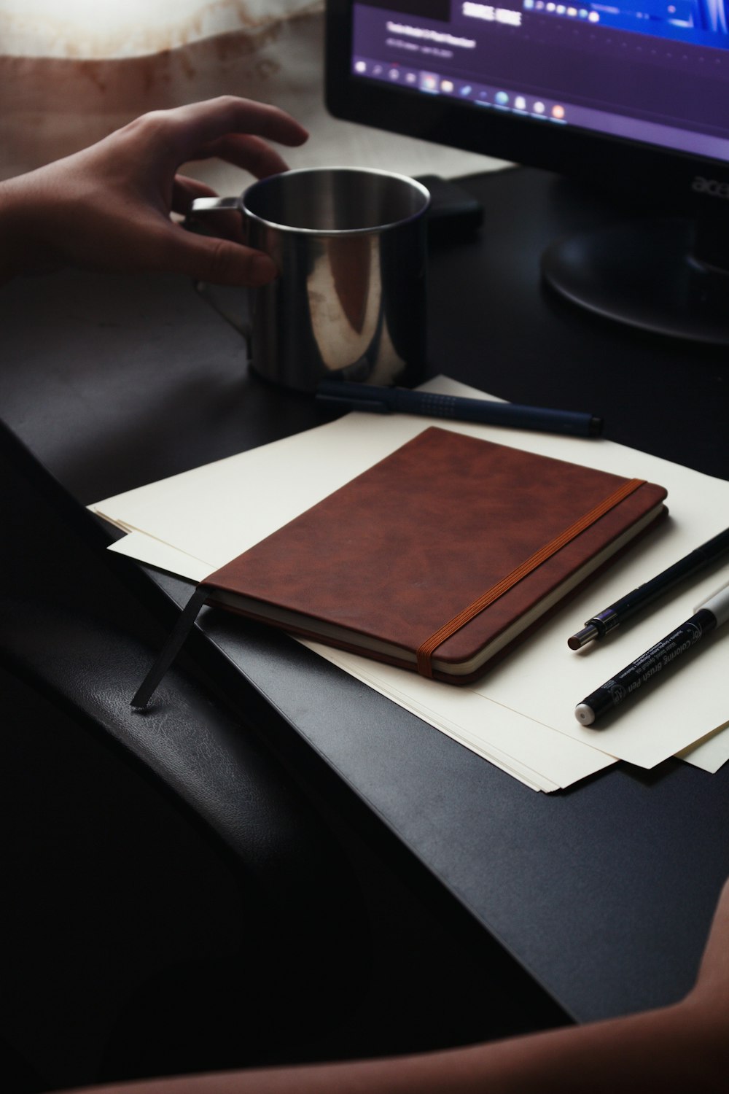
<question>Compare the orange elastic band at (518, 575) with the black pen at (455, 408): which one is closer to the camera? Format: JSON</question>
<answer>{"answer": "orange elastic band"}</answer>
<question>Could you tell me the width of the pen clip at (353, 402) in millimeters? Format: JSON</question>
<answer>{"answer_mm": 5}</answer>
<question>Longest visible extent of the brown leather notebook at (436, 553) in millimeters? Format: JSON</question>
<answer>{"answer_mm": 190}</answer>
